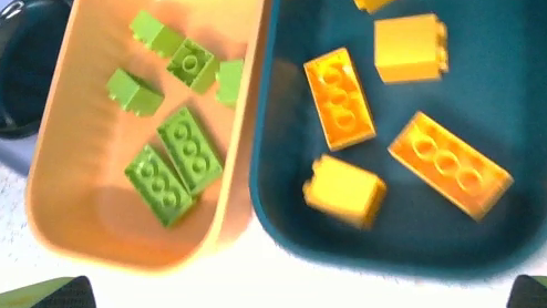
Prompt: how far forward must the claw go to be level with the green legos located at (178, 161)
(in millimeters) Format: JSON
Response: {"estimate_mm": 225}

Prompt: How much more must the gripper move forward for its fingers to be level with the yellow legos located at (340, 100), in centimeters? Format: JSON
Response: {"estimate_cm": 20.7}

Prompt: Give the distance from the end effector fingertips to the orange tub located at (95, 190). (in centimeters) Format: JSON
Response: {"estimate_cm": 31.0}

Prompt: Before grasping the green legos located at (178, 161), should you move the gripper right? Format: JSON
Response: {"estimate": false}

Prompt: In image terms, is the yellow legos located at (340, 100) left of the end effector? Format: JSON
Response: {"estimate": false}

